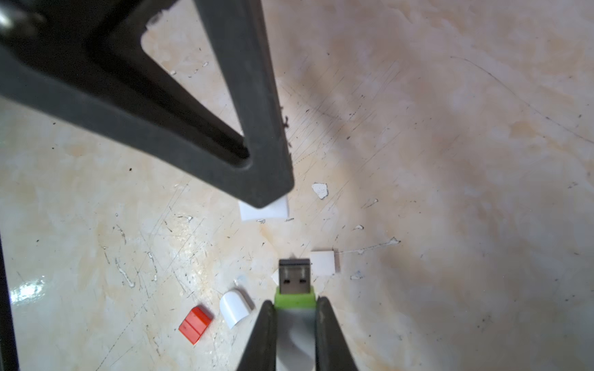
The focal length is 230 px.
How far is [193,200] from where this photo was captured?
7.40 inches

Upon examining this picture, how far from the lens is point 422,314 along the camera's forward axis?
0.545 ft

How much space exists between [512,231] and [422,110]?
10.7cm

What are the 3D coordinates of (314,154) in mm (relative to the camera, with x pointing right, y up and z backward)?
(14, 24, -190)

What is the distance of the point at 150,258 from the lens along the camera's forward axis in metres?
0.18

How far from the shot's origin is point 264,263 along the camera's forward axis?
0.580ft

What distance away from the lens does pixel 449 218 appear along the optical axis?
0.581ft

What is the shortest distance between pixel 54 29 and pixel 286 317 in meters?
0.10

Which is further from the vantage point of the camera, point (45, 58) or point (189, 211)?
point (189, 211)

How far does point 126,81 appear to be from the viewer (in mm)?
64

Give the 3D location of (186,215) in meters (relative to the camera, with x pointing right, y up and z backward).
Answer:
(-0.090, -0.022, -0.186)

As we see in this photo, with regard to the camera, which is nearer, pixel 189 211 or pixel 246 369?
pixel 246 369

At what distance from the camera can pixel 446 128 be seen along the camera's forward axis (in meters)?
0.19

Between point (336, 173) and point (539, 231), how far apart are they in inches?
6.01

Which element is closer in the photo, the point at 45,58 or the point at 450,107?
the point at 45,58

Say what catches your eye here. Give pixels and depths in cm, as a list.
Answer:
- drive (295, 277): 9.0 cm

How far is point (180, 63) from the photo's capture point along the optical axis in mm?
211

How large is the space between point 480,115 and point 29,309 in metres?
0.39
